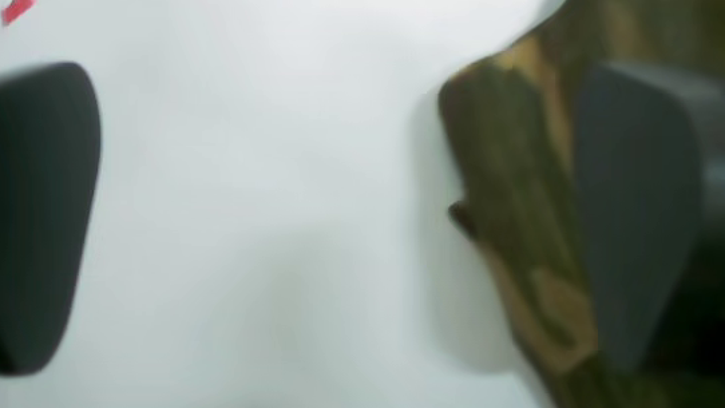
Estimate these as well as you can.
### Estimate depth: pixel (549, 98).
Approximately 0.191 m.

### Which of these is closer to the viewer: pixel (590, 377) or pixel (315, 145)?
Pixel (590, 377).

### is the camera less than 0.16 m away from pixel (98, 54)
No.

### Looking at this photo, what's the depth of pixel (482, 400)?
Approximately 0.220 m.

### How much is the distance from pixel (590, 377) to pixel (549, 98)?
Approximately 0.076 m.

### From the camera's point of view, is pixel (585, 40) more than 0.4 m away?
No.

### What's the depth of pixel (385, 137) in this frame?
Approximately 0.223 m.

